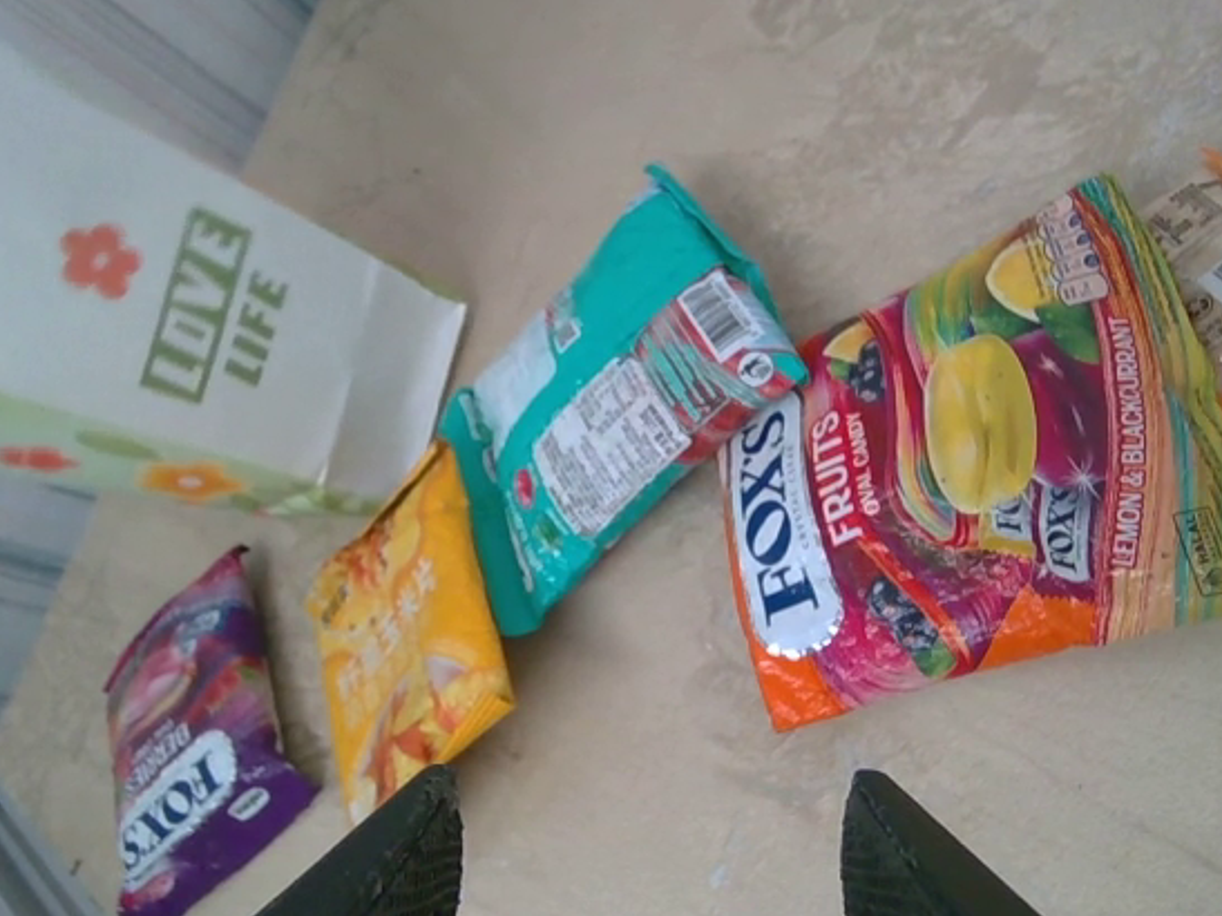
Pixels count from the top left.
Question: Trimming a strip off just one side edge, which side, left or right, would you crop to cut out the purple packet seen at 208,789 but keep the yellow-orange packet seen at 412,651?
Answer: Left.

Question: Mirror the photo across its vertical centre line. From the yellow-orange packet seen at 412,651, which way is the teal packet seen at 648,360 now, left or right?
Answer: Left.

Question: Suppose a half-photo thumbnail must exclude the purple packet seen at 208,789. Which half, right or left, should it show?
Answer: Right.

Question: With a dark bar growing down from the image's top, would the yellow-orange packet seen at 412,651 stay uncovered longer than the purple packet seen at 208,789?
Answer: No.

